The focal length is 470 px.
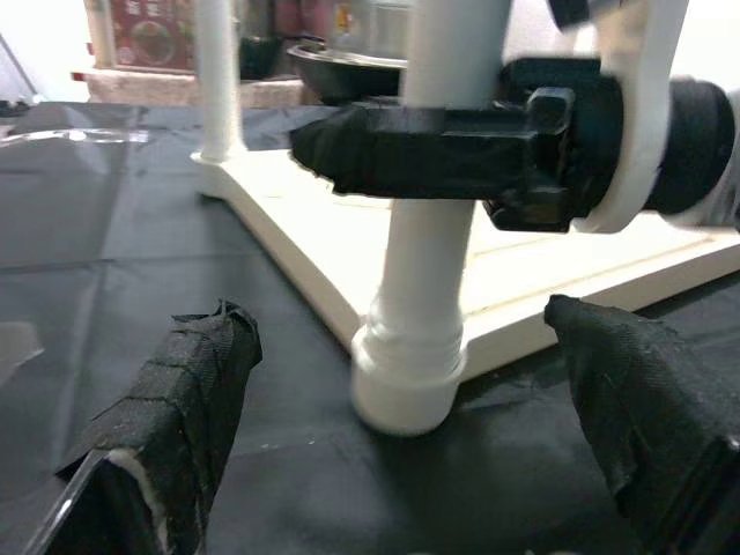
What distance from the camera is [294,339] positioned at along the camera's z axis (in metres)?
0.270

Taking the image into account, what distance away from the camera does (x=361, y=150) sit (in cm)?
11.4

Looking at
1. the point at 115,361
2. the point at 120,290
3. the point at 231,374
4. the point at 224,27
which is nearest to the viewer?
the point at 231,374

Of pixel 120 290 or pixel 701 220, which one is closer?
pixel 701 220

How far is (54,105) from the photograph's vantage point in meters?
0.688

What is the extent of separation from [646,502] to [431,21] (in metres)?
0.122

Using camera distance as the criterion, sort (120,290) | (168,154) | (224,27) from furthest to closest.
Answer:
(168,154), (224,27), (120,290)

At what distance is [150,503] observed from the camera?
6.1 centimetres

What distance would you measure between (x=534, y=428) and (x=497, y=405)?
0.066ft

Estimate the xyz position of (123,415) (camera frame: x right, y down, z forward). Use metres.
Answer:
(-0.034, 0.019, 0.064)

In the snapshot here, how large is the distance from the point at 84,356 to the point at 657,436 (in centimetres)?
25.7

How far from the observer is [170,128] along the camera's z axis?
2.089ft

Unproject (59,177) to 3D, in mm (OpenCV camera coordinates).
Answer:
(-303, -97, 448)

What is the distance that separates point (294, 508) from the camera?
0.181 metres

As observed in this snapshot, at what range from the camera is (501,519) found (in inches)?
7.32

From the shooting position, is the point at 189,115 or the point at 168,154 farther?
the point at 189,115

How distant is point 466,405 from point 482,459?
0.105 ft

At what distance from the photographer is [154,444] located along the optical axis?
0.061m

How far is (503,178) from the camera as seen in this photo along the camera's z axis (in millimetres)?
117

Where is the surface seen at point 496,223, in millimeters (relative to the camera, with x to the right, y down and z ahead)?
(35, -16, 136)

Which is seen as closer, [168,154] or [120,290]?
[120,290]

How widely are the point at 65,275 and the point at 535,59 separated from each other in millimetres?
307

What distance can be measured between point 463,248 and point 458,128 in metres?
0.056
